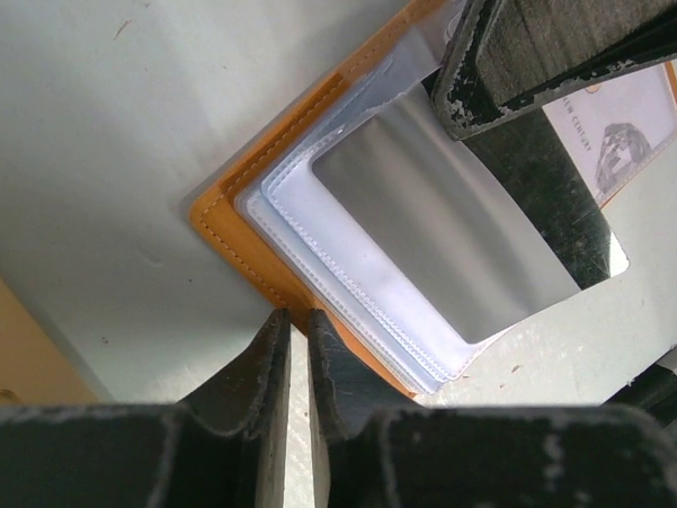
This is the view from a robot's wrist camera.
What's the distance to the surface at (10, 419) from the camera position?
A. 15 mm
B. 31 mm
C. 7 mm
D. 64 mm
B
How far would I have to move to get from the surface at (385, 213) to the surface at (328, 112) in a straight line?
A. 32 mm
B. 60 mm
A
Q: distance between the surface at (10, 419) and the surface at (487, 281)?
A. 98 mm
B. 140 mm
B
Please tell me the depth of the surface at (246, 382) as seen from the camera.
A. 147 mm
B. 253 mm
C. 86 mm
C
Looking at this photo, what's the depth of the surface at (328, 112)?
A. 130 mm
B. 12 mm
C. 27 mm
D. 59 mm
A
